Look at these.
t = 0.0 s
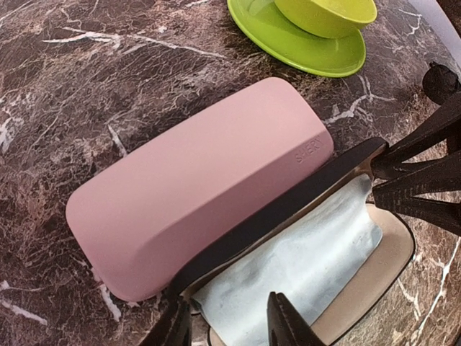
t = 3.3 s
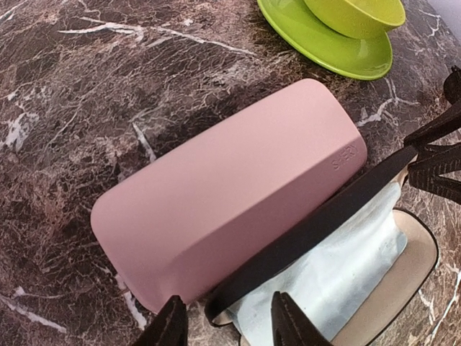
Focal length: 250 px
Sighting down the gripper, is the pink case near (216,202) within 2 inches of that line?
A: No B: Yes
B
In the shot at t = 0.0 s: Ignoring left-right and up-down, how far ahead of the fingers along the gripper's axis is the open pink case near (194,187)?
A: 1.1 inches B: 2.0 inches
B
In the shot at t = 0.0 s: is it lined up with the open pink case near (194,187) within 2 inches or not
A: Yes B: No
A
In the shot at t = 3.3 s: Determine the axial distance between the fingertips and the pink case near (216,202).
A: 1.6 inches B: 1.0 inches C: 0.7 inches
A
